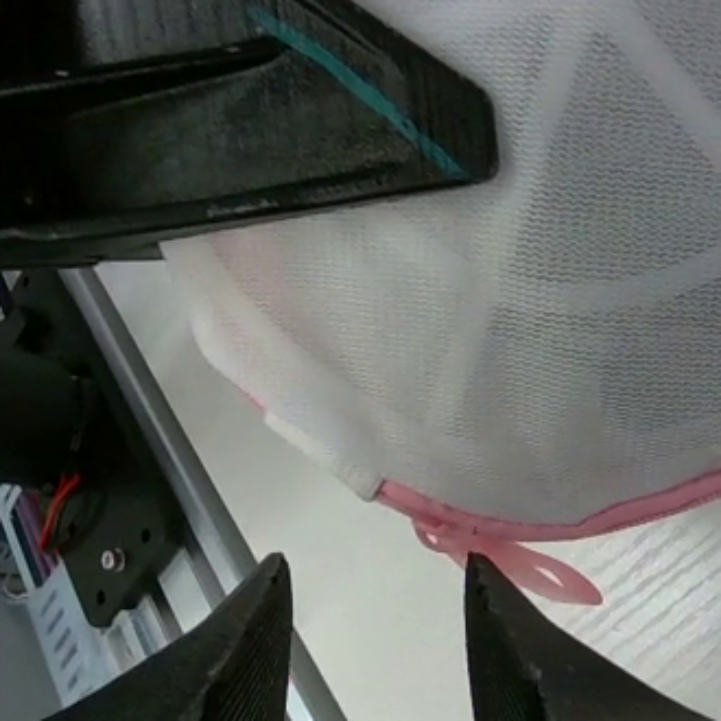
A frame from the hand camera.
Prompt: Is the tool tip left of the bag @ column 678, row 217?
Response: Yep

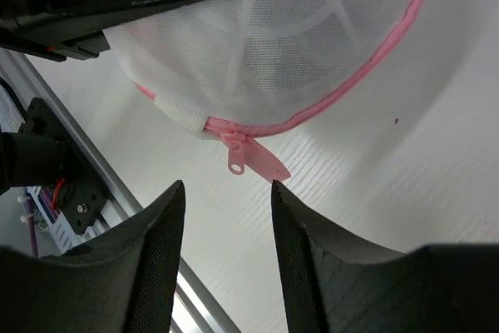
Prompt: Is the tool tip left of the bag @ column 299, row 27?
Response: Yep

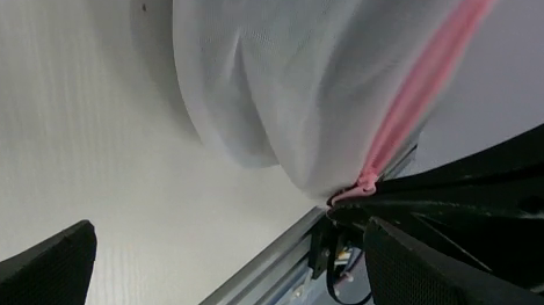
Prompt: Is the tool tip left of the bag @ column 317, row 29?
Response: Yep

